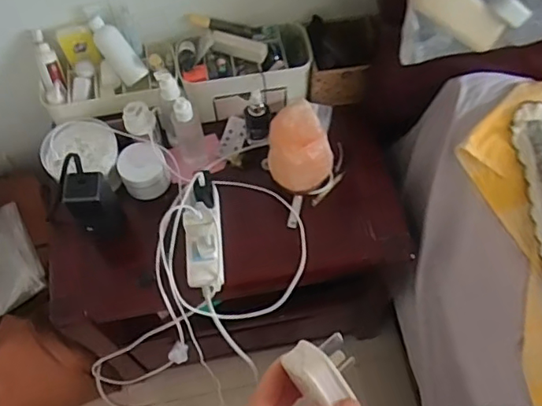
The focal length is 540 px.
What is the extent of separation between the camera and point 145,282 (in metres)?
0.868

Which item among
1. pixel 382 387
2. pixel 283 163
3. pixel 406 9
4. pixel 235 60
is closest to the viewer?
pixel 406 9

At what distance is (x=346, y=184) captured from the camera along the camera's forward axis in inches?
39.71

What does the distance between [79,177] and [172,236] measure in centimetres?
16.1

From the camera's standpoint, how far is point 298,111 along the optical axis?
78.2 centimetres

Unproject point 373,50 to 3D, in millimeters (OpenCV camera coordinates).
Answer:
(174, -260, 927)

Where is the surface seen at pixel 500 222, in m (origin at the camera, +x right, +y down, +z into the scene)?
(0.370, 0.031, 0.877)

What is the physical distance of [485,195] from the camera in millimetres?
890

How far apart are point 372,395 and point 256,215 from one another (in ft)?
2.465

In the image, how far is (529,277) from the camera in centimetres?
84.4

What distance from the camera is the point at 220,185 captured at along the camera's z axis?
92.6 centimetres

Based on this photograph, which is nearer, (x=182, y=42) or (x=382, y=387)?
(x=182, y=42)

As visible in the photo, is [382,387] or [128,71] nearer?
[128,71]

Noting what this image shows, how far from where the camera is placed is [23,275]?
1033 mm

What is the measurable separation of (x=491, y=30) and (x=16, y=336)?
0.951 metres

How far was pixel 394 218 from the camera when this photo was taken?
96.9 centimetres

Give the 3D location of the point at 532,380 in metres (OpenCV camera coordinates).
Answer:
(0.390, 0.265, 0.811)

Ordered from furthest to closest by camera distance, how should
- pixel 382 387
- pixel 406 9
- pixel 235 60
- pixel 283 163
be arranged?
pixel 382 387
pixel 235 60
pixel 283 163
pixel 406 9

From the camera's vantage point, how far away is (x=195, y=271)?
2.784 ft

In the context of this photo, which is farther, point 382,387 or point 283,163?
point 382,387

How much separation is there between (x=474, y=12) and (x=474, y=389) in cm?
59.2

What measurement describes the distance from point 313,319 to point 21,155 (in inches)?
28.40

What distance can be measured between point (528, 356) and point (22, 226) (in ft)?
3.158
